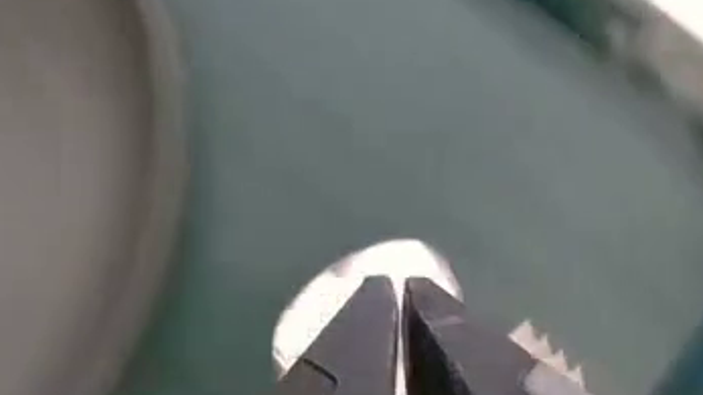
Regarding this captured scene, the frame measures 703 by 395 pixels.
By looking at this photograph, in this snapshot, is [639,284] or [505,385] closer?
[505,385]

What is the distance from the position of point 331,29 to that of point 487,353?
0.571ft

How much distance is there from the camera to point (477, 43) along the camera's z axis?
0.24m

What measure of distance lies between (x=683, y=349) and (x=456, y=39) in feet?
0.43

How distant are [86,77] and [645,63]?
0.624ft

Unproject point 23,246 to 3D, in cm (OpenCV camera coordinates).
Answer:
(-10.1, 1.5, 20.4)

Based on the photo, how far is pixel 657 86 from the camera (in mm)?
235

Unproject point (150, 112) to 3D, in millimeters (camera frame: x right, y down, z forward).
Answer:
(-65, -27, 214)

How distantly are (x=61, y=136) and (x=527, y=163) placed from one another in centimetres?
15.5

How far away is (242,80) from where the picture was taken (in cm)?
22.7

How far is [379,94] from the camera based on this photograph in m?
0.23

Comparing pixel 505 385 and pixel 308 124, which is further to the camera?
pixel 308 124

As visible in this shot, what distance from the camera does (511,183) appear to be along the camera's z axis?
22.8cm

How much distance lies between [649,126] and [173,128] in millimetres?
165

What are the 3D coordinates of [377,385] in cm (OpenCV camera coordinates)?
(0.3, 2.0, 7.0)

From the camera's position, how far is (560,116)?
0.767ft

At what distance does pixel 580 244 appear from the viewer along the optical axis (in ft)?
0.74

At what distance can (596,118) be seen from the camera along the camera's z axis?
235mm

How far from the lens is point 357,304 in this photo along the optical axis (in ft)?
0.31

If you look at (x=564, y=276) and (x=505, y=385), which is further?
(x=564, y=276)

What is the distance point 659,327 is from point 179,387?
15.9 centimetres
